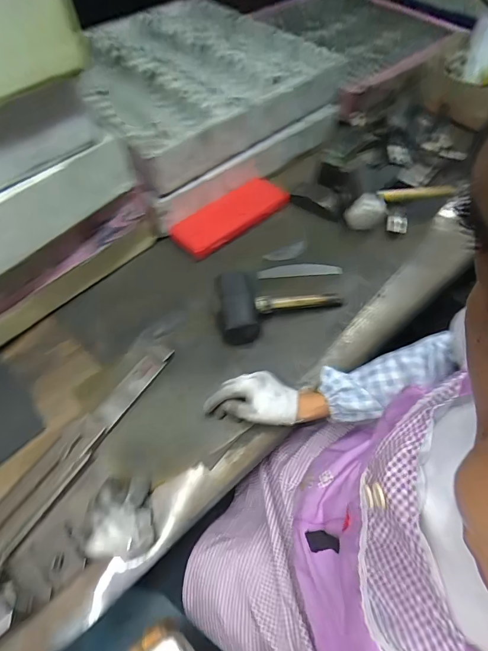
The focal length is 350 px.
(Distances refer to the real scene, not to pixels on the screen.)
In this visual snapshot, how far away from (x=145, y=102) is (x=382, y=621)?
942 millimetres

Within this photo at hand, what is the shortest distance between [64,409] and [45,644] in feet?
0.919

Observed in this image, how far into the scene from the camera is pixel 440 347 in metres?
0.447

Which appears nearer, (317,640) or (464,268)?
(317,640)

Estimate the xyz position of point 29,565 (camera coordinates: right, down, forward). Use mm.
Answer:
(-261, 293, 424)

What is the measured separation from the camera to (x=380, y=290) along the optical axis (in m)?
0.666

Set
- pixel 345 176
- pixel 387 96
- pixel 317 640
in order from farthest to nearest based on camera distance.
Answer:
pixel 387 96 > pixel 345 176 > pixel 317 640

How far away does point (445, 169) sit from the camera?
76.8cm

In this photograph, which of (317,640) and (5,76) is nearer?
(5,76)

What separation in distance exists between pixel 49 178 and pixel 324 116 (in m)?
0.700

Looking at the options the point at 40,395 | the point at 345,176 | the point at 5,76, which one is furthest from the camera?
the point at 345,176

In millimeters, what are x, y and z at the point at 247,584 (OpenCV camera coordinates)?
(5, 355, 478)

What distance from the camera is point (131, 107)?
79.7cm

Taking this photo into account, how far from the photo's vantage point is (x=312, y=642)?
0.400 m

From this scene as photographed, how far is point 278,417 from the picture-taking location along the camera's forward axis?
1.575ft

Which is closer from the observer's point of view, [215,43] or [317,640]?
[317,640]

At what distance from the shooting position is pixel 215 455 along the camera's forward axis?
0.503 m

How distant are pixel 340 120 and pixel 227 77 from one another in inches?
12.63

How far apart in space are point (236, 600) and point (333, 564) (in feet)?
0.546

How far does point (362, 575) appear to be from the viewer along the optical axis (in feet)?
0.884

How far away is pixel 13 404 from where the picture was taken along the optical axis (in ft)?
1.759

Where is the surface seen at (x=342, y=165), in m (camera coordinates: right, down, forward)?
(0.210, -0.341, 0.743)

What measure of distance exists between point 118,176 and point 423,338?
0.506 meters
